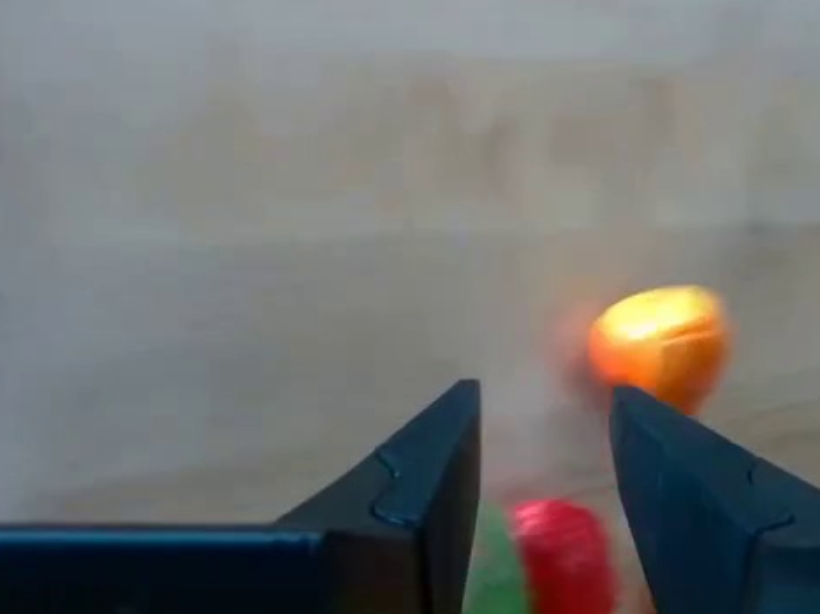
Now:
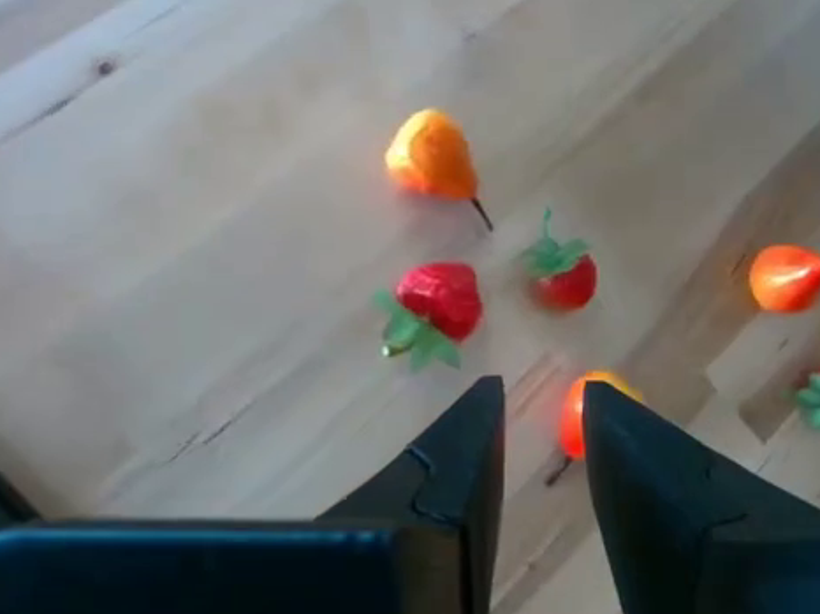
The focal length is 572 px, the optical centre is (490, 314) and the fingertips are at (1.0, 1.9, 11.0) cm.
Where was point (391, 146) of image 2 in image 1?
[611, 313]
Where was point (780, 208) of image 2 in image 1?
out of view
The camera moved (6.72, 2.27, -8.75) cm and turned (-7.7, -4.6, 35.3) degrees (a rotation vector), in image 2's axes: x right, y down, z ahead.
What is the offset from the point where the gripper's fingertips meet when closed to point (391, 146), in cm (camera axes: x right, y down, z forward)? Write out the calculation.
Match in image 1: (611, 313)
Lens distortion: small
With the camera's turn undone = (611, 313) rotated by (7.7, 4.6, -35.3) degrees = (612, 153)
Disparity in x = 612 − 391 = 221 px
Pixels from centre = 612 − 490 = 122 px
Depth = (focal length × move right − pixels from centre × move ahead) ÷ disparity = (572 × 6.72 − 122 × (-8.75)) ÷ 221 = (3843.84 − (-1067.5)) ÷ 221 = 4911.34 ÷ 221 = 22.2 cm
Right of the camera = (x − centre x) × depth ÷ focal length = (391 − 490) × 22.2 ÷ 572 = -3.8 cm
Down from the camera = (y − centre y) × depth ÷ focal length = (146 − 314) × 22.2 ÷ 572 = -6.5 cm
Offset = (right, down, depth) − fingertips = (-3.8, -6.5, 22.2) − (1.0, 1.9, 11.0) = (-4.8, -8.4, 11.2) cm
Would the fingertips close on that exact spot? no
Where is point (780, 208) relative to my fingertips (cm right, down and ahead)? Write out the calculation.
Match in image 1: out of view, so can't triangulate
Depth by eye ≈ 27.3 cm
Right of the camera = (x − centre x) × depth ÷ focal length = (780 − 490) × 27.3 ÷ 572 = 13.8 cm
Down from the camera = (y − centre y) × depth ÷ focal length = (208 − 314) × 27.3 ÷ 572 = -5.1 cm
Offset = (right, down, depth) − fingertips = (13.8, -5.1, 27.3) − (1.0, 1.9, 11.0) = (12.8, -7.0, 16.3) cm
Would the fingertips close on that exact spot? no
